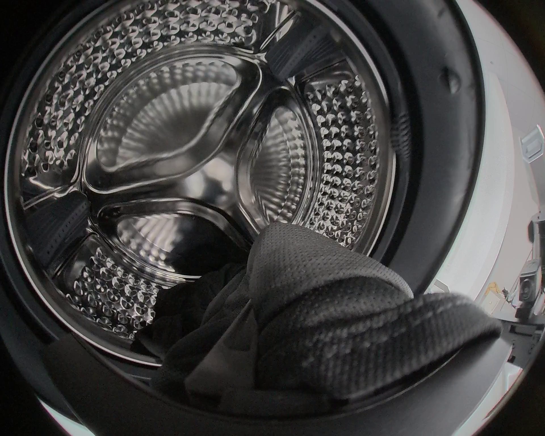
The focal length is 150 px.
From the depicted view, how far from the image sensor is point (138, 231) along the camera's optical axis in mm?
214

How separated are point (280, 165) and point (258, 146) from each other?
73 mm

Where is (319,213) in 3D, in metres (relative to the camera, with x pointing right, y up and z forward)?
(0.114, 0.010, 0.346)

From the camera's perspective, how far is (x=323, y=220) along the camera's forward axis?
33.4 centimetres

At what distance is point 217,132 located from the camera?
0.21 m

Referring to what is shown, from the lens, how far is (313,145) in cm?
32.1

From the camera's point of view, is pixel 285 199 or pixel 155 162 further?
pixel 285 199

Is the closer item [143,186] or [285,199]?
[143,186]

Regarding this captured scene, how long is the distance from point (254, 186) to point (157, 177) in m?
0.17

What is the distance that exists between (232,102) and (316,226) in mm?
315

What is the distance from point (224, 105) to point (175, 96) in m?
0.09

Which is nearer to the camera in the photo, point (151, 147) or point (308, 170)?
point (151, 147)

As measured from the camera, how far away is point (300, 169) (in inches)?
13.60

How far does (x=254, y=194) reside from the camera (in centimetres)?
28.5

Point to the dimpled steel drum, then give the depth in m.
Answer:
(187,142), 0.199 m

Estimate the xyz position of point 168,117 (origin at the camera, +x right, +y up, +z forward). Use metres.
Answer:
(-0.167, 0.162, 0.180)

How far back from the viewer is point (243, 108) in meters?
0.22

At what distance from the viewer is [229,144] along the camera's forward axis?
226 millimetres
